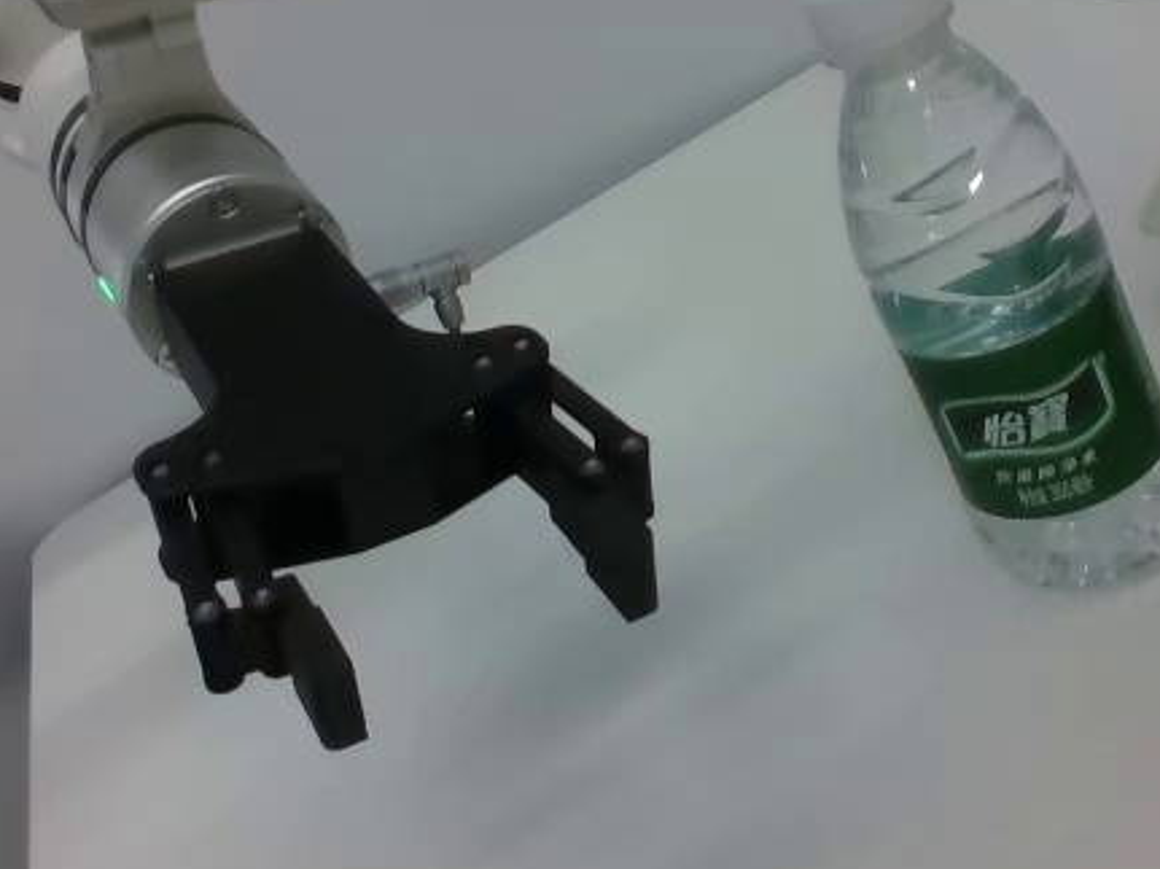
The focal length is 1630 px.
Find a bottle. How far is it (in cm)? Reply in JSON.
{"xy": [1005, 310], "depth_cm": 40.0}
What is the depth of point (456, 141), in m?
0.879
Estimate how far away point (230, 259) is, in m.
0.372
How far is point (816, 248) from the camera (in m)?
0.704
